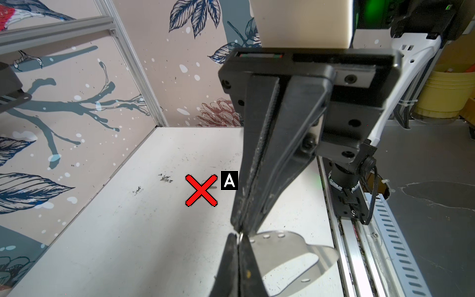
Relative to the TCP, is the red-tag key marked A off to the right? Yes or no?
no
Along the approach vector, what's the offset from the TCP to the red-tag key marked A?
about 0.338m
